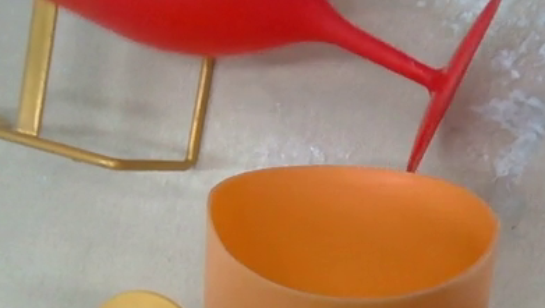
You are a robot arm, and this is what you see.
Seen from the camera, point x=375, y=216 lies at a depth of 166 millimeters.
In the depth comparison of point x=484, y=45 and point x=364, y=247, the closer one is point x=364, y=247.
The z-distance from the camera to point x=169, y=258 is 307 millimeters.
